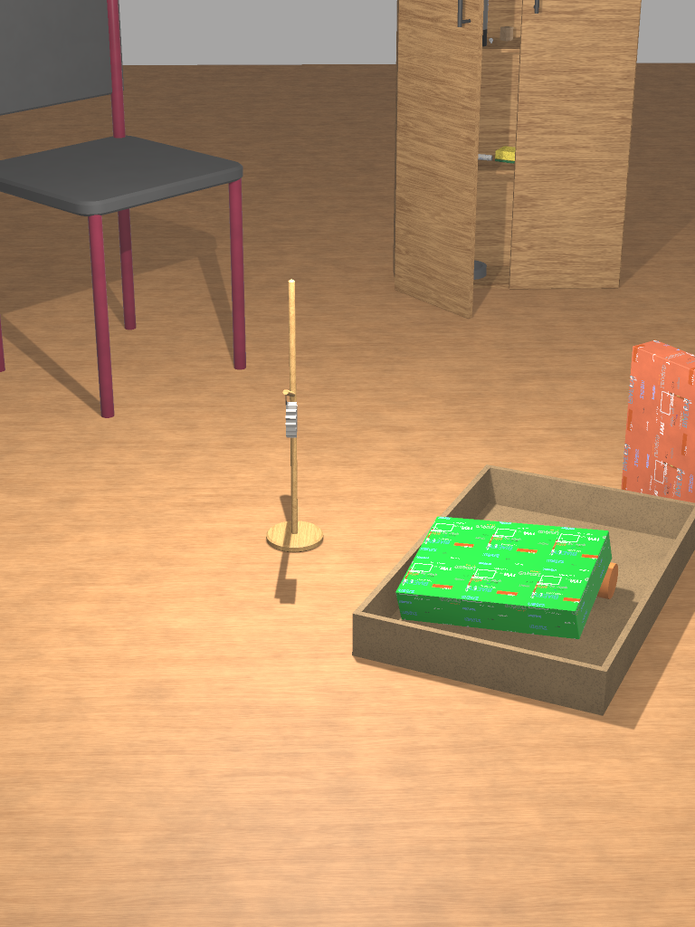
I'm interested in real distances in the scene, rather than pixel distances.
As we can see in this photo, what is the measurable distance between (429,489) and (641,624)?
656 mm

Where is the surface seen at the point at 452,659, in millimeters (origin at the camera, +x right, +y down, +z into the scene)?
(157, 294, 2403)

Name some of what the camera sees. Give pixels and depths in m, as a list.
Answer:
- box (506, 577): 2.520 m

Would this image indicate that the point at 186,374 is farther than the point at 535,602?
Yes

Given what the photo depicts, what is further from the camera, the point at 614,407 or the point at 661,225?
the point at 661,225

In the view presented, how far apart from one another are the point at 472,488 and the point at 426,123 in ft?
4.233

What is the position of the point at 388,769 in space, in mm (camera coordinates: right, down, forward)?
(57, 422, 2207)

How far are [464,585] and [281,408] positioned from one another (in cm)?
96.4

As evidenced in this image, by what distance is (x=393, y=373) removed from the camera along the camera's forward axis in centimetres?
356.4

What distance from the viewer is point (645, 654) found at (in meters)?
2.485

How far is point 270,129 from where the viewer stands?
5.732 m

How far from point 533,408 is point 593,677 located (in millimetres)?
1151

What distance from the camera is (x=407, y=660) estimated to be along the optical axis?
7.999 feet

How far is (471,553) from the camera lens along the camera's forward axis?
101.82 inches

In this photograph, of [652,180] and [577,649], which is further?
[652,180]

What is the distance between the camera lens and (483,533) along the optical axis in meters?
2.624

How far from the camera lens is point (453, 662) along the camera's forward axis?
2.403 metres

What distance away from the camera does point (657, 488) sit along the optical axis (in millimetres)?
2895
